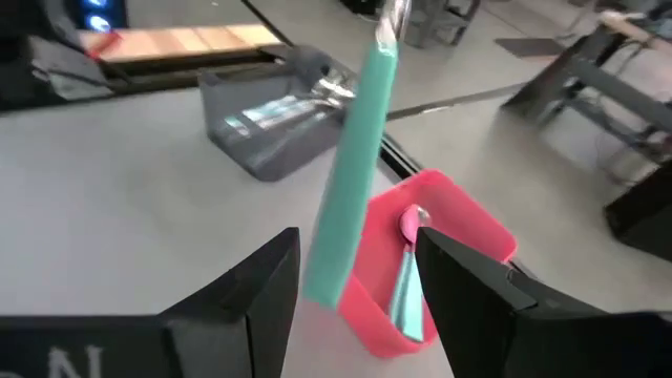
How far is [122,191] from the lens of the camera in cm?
34.0

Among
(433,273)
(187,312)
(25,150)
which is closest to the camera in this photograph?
(187,312)

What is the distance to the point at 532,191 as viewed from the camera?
2140mm

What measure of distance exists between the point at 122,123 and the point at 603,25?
299.5 centimetres

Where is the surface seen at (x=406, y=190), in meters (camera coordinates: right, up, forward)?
(0.081, -0.006, 0.382)

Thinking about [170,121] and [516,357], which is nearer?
[516,357]

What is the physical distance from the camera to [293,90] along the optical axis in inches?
20.59

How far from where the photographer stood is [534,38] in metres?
4.426

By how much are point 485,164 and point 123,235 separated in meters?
2.241

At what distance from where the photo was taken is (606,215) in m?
2.153

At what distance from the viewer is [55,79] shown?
37.6cm

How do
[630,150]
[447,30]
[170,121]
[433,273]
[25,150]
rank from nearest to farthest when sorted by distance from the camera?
[433,273], [25,150], [170,121], [630,150], [447,30]

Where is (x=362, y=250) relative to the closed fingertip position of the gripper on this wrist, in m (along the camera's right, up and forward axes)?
(0.020, -0.052, 0.263)

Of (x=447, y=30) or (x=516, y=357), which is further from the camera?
(x=447, y=30)

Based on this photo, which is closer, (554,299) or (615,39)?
(554,299)

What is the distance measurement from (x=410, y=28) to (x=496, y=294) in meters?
3.723

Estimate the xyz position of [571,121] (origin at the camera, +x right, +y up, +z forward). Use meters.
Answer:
(2.133, 0.576, 3.028)

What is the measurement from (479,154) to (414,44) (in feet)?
4.894

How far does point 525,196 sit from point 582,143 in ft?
3.931

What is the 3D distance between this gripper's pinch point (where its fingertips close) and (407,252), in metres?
0.266

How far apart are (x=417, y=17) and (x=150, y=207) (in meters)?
3.787

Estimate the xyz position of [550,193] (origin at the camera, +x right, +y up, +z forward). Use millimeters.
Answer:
(1400, -54, 2185)

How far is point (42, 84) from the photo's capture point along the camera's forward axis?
368 millimetres

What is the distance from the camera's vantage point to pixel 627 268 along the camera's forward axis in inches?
73.79

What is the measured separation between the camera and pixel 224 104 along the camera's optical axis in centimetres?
38.6

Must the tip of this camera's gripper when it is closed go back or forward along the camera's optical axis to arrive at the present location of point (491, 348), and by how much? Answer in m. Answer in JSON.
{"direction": "back", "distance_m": 0.041}

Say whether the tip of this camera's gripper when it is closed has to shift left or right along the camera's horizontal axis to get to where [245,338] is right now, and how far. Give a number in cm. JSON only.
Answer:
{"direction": "left", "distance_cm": 2.5}
